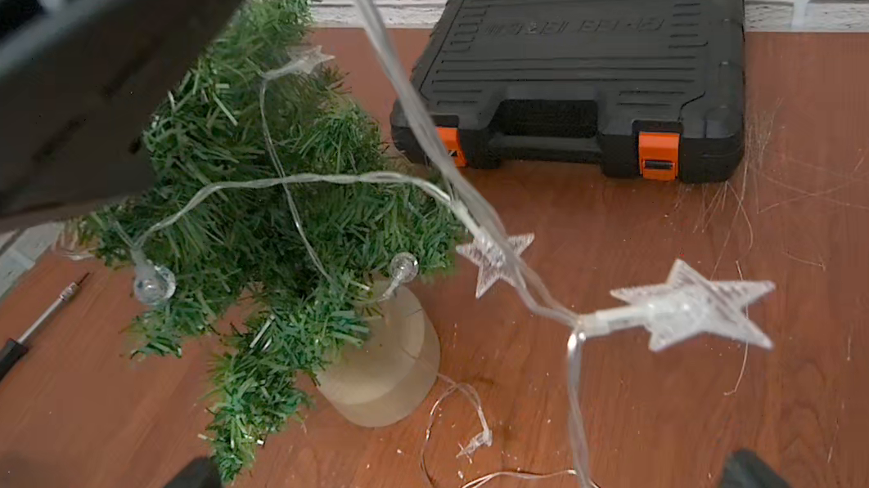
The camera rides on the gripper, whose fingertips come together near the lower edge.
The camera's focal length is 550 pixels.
**Estimate the distance between the fingertips and the beige pot @ x=378, y=381. Tell me briefly.**
37.2 centimeters from the fingertips.

